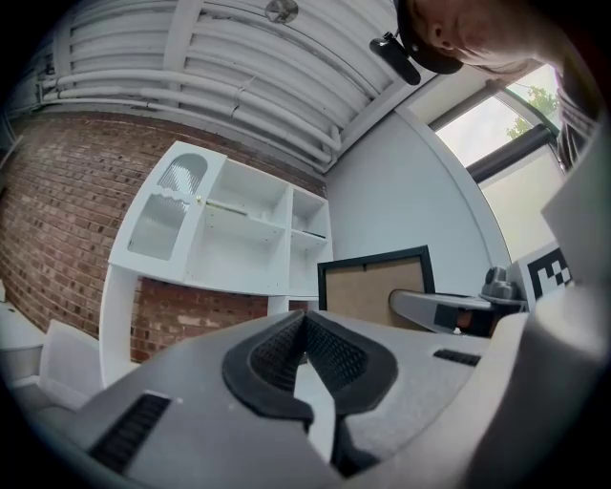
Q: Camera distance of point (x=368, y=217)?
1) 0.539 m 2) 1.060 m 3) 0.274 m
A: 2
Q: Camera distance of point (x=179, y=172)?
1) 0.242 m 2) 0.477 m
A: 2
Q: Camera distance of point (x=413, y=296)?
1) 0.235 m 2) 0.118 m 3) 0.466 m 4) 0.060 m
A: 2
